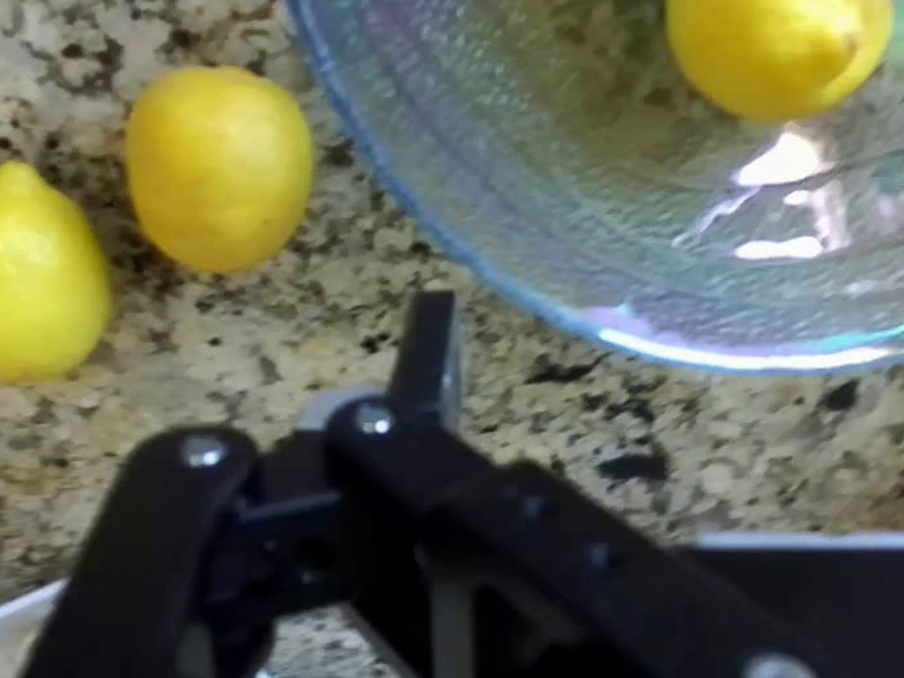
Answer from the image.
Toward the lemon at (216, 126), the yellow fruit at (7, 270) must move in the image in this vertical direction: up.
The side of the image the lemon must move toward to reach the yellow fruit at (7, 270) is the left.
